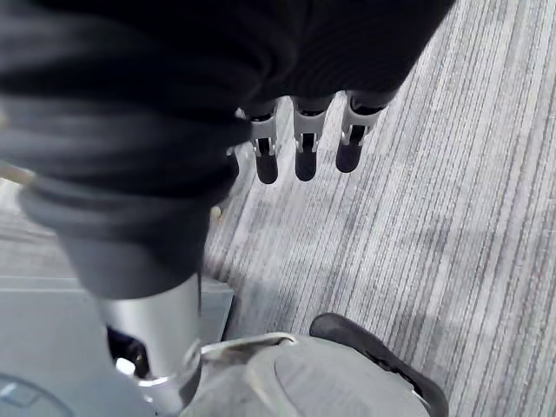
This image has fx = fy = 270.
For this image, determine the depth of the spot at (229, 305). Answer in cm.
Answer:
Approx. 47.4 centimeters
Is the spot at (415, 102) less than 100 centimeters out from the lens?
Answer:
Yes
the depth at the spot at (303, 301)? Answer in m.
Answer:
Approx. 0.447 meters
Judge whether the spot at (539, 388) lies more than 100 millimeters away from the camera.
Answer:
Yes
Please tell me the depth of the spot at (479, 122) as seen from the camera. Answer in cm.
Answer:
Approx. 40.1 centimeters
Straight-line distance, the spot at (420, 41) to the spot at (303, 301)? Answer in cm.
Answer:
Approx. 41.2 centimeters
